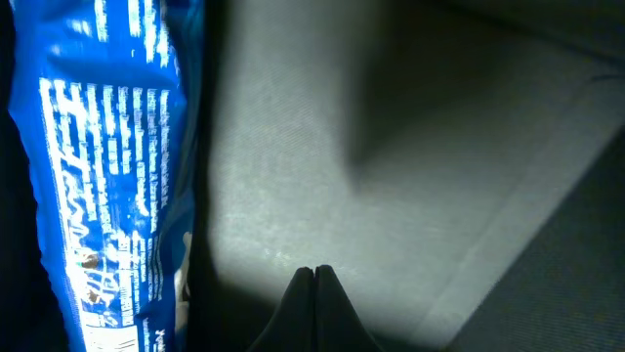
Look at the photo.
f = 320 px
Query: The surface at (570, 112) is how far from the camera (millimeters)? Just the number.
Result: 103
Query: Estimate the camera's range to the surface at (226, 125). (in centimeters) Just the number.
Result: 11.7
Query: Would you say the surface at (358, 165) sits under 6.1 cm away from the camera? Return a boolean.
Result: False
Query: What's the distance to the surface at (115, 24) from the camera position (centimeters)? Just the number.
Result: 6.9
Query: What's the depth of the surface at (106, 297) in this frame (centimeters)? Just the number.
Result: 10.2
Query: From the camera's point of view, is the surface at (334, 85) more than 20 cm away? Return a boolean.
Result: False
